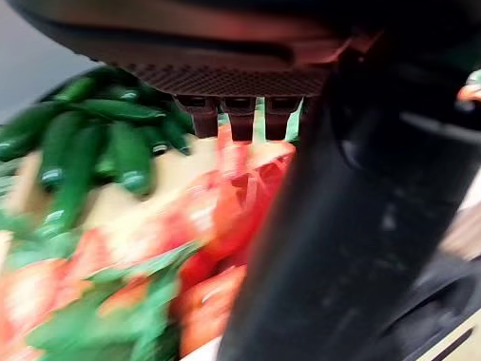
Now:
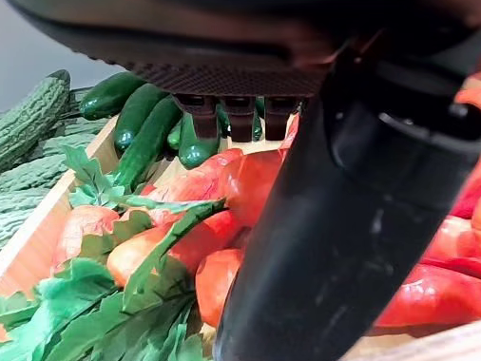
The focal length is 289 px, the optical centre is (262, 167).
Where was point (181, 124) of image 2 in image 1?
[113, 152]
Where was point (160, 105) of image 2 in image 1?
[83, 136]
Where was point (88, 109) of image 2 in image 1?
[6, 150]
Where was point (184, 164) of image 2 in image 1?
[130, 189]
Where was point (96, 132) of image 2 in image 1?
[10, 173]
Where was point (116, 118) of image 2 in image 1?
[38, 155]
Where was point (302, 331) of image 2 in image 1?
on the gripper
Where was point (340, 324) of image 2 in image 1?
on the gripper
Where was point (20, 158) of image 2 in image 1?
out of view
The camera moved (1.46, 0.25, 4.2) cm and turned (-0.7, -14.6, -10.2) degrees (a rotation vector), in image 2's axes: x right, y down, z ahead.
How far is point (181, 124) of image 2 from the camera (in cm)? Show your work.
Match in image 1: (113, 152)
Lens distortion: small
Corrected for the turn = (113, 152) rotated by (0.7, 14.6, 10.2) degrees = (201, 132)
Disparity in x = 201 - 181 = 20 px
Pixels from centre = 201 - 262 = -61 px
Depth = (focal length × move right - pixels from centre × move ahead) / disparity = (289 × 1.46 - (-61) × 4.2) / 20 = (421.94 - (-256.2)) / 20 = 678.14 / 20 = 33.9 cm
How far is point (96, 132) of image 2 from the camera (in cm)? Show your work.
Match in image 1: (10, 173)
Lens distortion: small
Corrected for the turn = (10, 173) rotated by (0.7, 14.6, 10.2) degrees = (120, 137)
Disparity in x = 120 - 96 = 24 px
Pixels from centre = 120 - 262 = -142 px
Depth = (focal length × move right - pixels from centre × move ahead) / disparity = (289 × 1.46 - (-142) × 4.2) / 24 = (421.94 - (-596.4)) / 24 = 1018.34 / 24 = 42.4 cm
